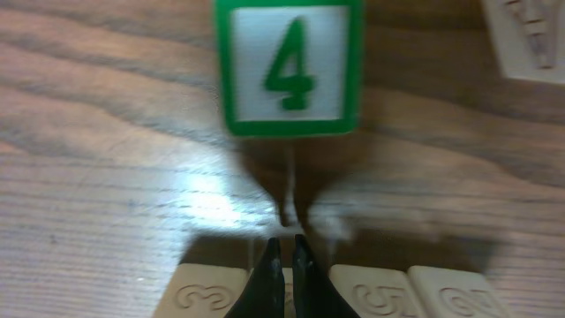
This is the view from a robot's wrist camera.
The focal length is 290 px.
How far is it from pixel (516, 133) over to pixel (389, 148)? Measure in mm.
41 millimeters.
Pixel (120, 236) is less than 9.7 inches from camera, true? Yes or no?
Yes.
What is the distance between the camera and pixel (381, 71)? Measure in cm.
8.9 centimeters.
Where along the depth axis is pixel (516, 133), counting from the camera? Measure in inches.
3.7 inches.
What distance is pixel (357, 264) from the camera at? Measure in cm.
11.3 centimeters.
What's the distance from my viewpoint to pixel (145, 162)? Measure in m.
0.102 meters.
